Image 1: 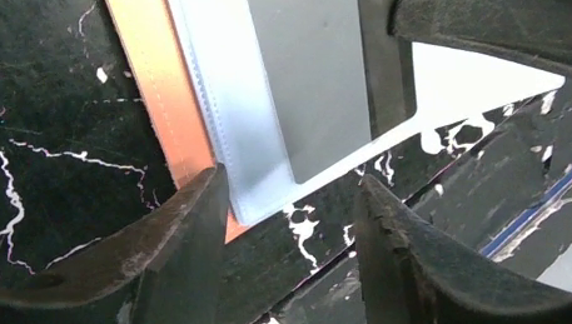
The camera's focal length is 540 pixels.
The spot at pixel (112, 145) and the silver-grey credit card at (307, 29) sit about 6.4 centimetres from each other.
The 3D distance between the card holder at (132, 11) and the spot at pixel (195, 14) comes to 1.6 centimetres.
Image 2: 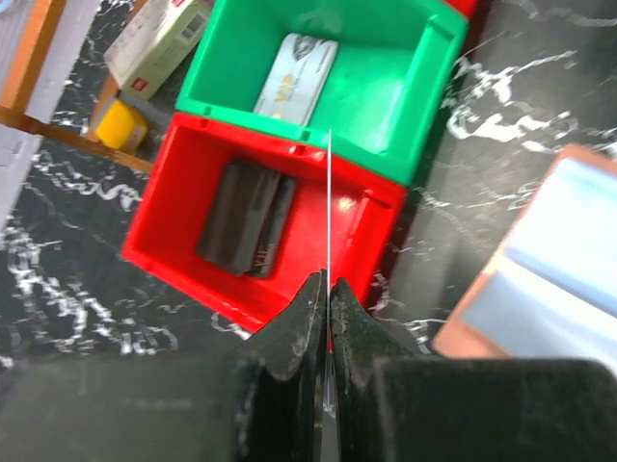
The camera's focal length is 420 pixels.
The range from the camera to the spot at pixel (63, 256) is 49.0 centimetres.
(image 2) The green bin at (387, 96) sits 32.4 centimetres from the camera.
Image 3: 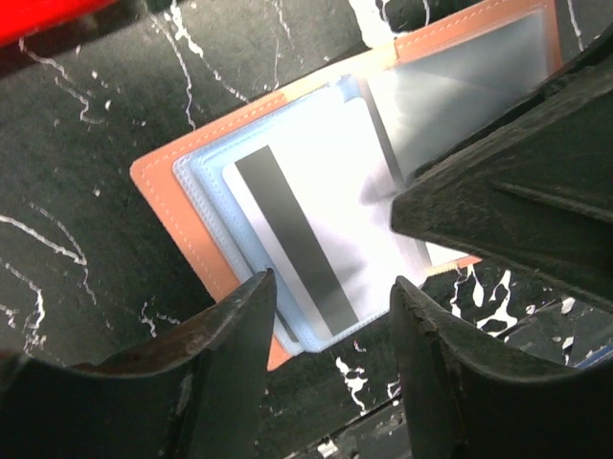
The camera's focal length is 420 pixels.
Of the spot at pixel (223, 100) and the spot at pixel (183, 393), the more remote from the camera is the spot at pixel (223, 100).
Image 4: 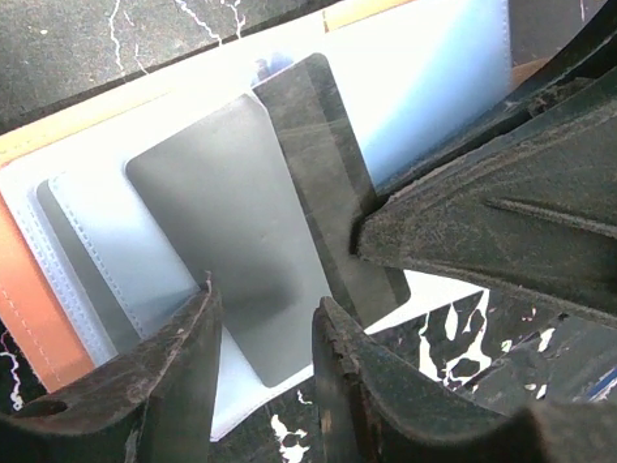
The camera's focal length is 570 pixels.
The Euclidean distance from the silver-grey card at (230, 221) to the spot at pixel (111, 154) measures 3.4 centimetres.
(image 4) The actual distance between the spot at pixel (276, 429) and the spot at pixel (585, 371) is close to 19.2 centimetres.
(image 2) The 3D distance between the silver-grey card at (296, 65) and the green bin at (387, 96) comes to 9.1 centimetres.
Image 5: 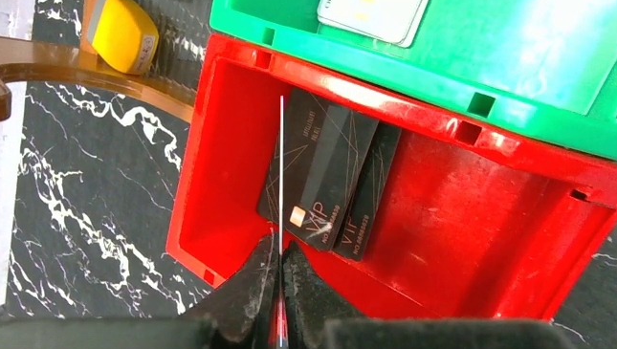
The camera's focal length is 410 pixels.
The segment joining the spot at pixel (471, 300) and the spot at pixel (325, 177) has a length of 10.1 centimetres.
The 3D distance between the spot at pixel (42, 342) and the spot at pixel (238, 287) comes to 6.7 centimetres.
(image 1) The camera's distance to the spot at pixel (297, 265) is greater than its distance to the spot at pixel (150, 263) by 12.4 centimetres.
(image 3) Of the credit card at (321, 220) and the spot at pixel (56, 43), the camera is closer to the spot at pixel (56, 43).
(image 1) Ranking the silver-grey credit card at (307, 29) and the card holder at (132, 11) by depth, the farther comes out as the silver-grey credit card.
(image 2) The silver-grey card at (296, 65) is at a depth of 36.5 centimetres.
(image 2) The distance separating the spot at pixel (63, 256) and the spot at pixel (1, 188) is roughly 16.3 centimetres.
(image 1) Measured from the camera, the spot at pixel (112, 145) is 14.8 centimetres away.
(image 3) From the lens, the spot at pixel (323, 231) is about 16.4 centimetres away.
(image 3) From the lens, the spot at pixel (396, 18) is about 14.9 centimetres away.
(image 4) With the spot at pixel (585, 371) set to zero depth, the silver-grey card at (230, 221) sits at -16.1 centimetres.
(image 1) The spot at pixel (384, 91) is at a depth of 18.5 centimetres.
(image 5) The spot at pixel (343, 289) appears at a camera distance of 23.1 centimetres.
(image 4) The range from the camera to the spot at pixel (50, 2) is 11.5 centimetres.
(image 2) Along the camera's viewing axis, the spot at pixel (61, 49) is 53.5 centimetres out.
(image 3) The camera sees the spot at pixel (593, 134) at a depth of 9.3 centimetres.
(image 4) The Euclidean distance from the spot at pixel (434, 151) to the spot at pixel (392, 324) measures 5.7 centimetres.
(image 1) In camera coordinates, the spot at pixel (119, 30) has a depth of 13.3 centimetres.
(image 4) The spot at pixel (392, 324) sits 18.3 centimetres from the camera.
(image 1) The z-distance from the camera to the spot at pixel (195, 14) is 13.8 centimetres.
